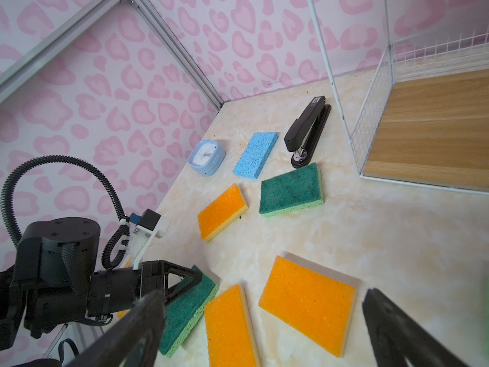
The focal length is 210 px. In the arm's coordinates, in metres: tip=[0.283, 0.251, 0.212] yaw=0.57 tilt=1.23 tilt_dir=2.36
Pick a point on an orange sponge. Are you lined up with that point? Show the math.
Orange sponge: at (308, 304)
Spot straight below the gripper: (358, 340)
Error right in the image ~ -0.045 m
Error up in the image ~ 0.035 m
Image right, in the arm's axes = (cos(yaw), sin(yaw)) = (cos(0.57), sin(0.57)) = (0.842, 0.540)
Image up, in the arm's axes = (-sin(yaw), cos(yaw)) = (-0.540, 0.842)
Move = error right * image right + error up * image up = -0.045 * (0.842, 0.540) + 0.035 * (-0.540, 0.842) = (-0.057, 0.005) m
Target = tip + move = (0.283, 0.251) + (-0.057, 0.005) = (0.226, 0.256) m
Length of the move = sqrt((-0.057)**2 + 0.005**2) = 0.057 m
Lined up (within 0.02 m)? 0.057 >= 0.02, so no
